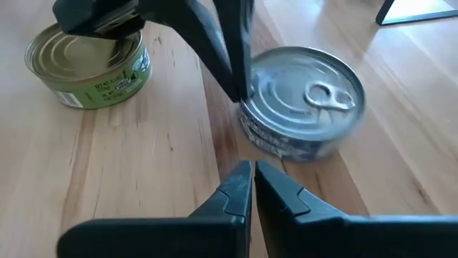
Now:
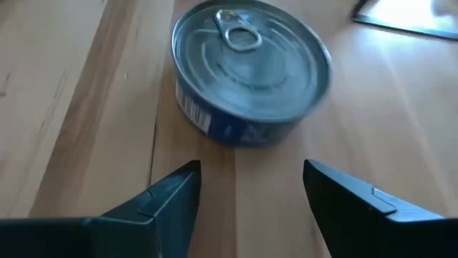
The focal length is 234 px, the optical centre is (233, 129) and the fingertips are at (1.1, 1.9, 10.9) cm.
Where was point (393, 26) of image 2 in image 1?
[413, 19]
